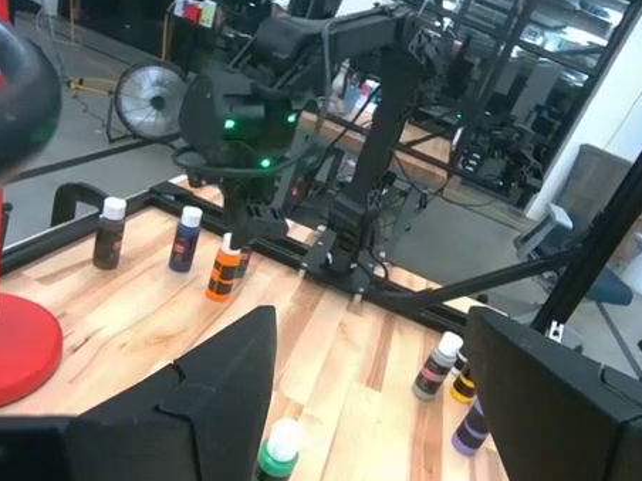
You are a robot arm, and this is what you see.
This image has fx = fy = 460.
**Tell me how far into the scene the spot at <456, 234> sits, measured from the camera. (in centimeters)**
367.1 centimeters

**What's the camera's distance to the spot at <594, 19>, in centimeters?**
371.1 centimeters

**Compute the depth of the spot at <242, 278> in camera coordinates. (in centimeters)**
75.3 centimeters

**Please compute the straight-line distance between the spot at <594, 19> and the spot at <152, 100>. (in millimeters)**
3571 millimeters

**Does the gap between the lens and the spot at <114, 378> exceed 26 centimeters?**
Yes

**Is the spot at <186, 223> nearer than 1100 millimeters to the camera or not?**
Yes

